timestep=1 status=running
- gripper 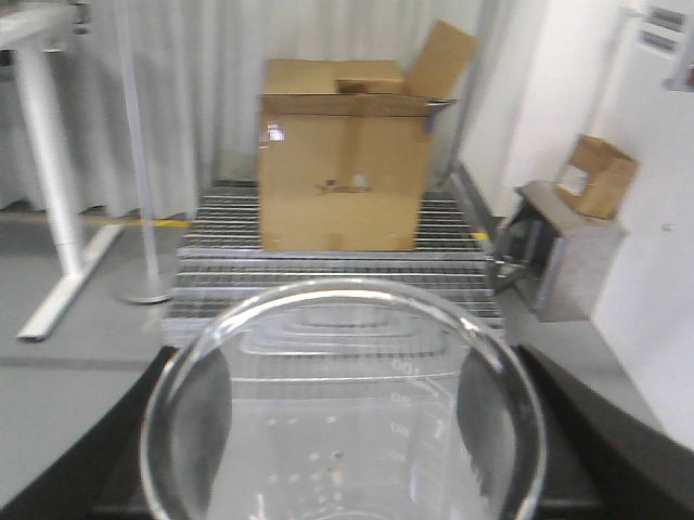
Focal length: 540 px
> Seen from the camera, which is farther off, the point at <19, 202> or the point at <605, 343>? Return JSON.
{"answer": "point at <19, 202>"}
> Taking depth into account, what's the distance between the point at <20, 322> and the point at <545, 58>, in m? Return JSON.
{"answer_m": 1.96}
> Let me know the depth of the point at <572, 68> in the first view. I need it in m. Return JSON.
{"answer_m": 1.93}
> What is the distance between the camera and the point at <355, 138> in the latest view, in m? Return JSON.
{"answer_m": 1.52}
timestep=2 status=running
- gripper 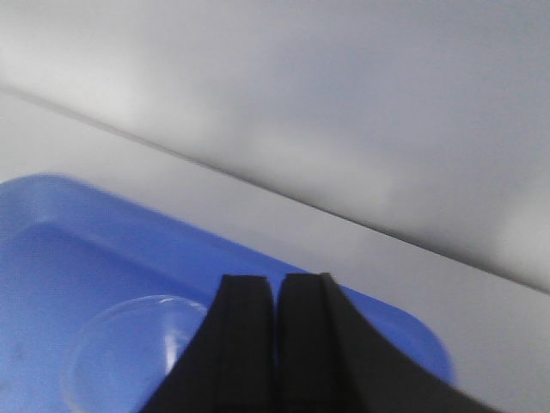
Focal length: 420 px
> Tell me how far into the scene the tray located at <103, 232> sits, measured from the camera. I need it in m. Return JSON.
{"answer_m": 0.32}
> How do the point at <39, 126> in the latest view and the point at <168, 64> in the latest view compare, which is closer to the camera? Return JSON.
{"answer": "point at <168, 64> in the latest view"}
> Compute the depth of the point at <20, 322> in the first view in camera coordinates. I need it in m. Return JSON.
{"answer_m": 1.67}
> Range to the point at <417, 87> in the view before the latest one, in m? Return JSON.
{"answer_m": 1.74}
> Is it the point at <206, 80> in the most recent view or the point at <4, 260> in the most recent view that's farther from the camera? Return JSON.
{"answer": "point at <206, 80> in the most recent view"}
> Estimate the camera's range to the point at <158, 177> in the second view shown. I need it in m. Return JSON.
{"answer_m": 0.41}
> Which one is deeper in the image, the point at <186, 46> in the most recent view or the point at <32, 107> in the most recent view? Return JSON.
{"answer": "point at <32, 107> in the most recent view"}
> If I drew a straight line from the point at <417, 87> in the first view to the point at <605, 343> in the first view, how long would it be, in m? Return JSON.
{"answer_m": 1.03}
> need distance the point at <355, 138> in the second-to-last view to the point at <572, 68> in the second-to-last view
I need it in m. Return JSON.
{"answer_m": 0.94}
